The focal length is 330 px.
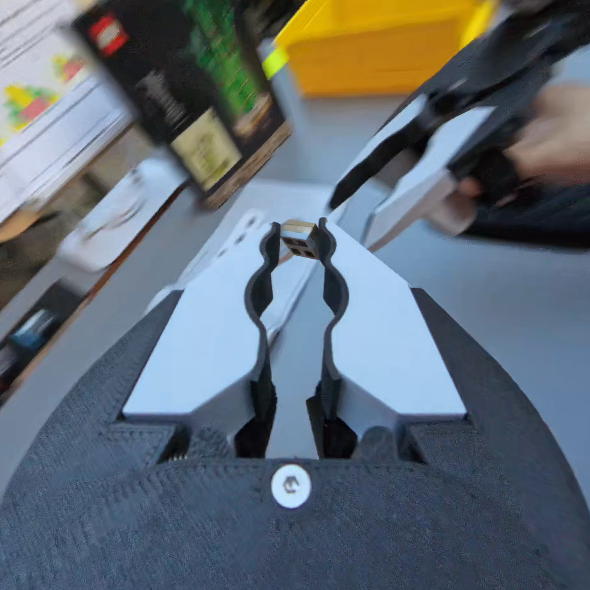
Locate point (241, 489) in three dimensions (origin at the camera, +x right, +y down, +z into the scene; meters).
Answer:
(-0.008, 0.028, 0.054)

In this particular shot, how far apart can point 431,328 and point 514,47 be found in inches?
7.55

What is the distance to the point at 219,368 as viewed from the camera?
76mm

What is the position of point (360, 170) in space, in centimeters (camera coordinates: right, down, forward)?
(4.9, -9.3, 23.4)

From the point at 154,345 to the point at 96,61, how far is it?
15.22 inches

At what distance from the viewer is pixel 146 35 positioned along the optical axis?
0.327 metres

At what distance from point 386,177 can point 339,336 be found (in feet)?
0.646

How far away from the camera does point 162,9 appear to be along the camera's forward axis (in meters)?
0.324

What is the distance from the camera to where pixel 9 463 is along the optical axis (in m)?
0.400

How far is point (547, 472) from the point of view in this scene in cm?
5.8

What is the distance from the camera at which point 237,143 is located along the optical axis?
463mm

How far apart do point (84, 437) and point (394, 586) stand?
0.055 meters

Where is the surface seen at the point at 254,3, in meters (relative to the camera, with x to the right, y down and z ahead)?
(-0.367, -2.679, 2.730)

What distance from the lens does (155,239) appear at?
0.515m

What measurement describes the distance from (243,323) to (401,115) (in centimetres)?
22.2

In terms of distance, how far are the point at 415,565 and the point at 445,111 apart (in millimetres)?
247

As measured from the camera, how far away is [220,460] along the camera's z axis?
0.058 metres

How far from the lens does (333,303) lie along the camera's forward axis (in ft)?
0.348
